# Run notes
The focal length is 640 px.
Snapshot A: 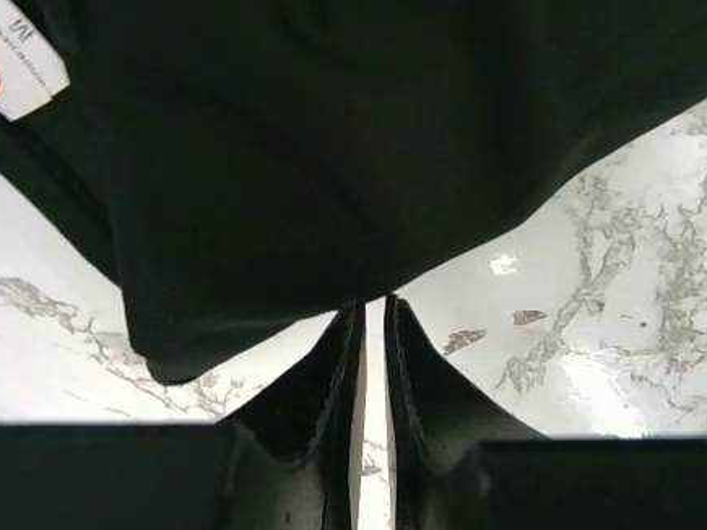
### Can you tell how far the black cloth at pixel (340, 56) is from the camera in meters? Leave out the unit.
0.13

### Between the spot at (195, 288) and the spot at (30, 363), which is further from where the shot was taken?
spot at (30, 363)

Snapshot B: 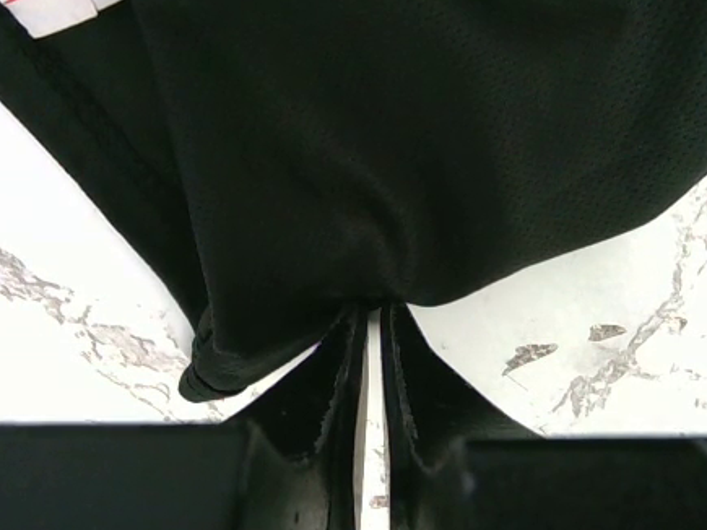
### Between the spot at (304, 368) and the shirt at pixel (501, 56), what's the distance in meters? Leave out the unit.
0.06

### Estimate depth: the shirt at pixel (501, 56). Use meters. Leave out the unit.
0.11

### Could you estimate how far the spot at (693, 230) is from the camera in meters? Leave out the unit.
0.14

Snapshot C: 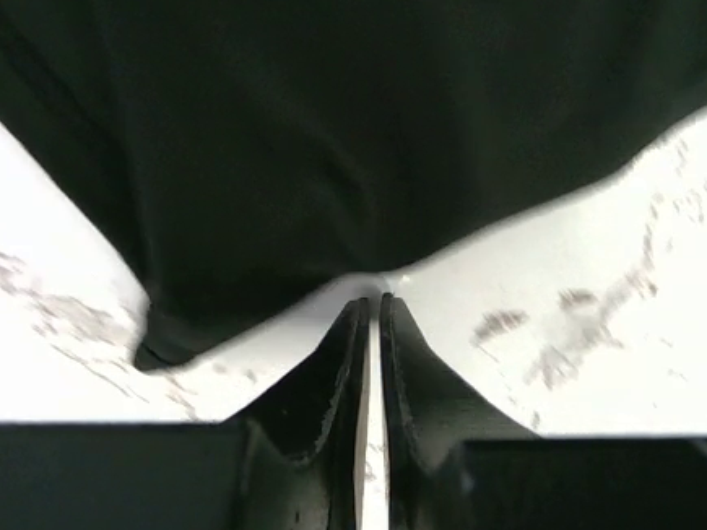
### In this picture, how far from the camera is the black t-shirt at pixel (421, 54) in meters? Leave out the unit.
0.11

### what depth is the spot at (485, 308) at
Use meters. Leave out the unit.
0.16

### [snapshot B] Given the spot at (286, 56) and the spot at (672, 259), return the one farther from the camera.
spot at (672, 259)

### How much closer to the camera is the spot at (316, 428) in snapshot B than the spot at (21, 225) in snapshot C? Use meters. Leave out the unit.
0.06

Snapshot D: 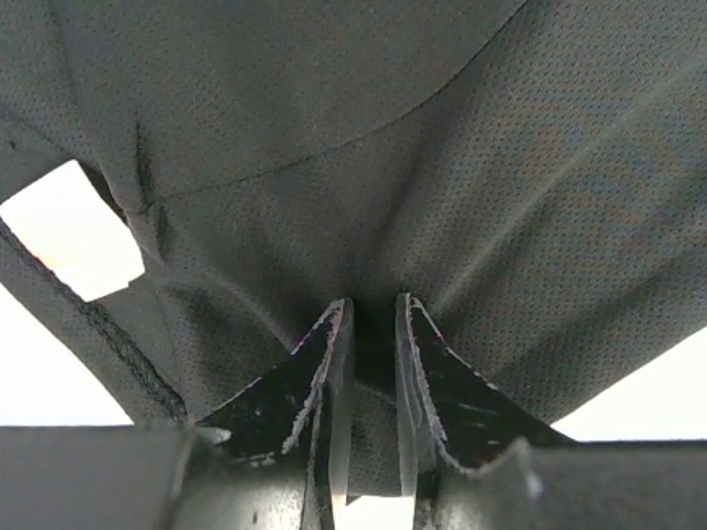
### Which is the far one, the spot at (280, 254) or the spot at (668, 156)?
spot at (280, 254)

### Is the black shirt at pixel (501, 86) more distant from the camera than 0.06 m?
Yes

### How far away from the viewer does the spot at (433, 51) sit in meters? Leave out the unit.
0.12

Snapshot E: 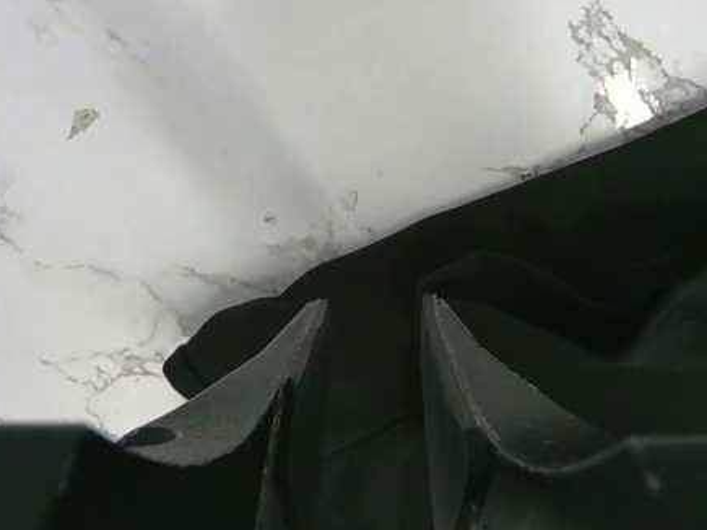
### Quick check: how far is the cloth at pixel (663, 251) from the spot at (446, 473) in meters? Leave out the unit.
0.11

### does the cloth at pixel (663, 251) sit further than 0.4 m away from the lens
No

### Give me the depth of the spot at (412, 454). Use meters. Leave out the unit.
0.21

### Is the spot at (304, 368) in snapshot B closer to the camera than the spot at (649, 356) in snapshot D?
Yes

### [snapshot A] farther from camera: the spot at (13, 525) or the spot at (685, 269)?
spot at (685, 269)

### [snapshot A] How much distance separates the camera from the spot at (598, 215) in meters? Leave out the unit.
0.16

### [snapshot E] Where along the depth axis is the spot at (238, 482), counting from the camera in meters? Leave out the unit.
0.06

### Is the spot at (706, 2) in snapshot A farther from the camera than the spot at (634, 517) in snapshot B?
Yes

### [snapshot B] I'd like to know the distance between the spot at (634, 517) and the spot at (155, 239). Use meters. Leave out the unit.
0.12

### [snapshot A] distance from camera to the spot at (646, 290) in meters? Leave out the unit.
0.17

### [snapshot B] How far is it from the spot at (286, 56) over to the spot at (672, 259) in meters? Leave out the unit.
0.10

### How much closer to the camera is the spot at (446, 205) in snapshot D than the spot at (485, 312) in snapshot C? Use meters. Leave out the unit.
0.02

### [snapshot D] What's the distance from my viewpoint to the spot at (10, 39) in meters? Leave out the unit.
0.14

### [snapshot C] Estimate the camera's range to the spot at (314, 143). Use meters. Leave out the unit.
0.12

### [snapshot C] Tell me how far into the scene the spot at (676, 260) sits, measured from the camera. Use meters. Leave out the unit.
0.15

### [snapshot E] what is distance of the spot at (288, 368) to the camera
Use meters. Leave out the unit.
0.10

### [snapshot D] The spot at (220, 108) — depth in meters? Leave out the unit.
0.14

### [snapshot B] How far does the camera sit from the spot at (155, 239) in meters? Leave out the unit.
0.14

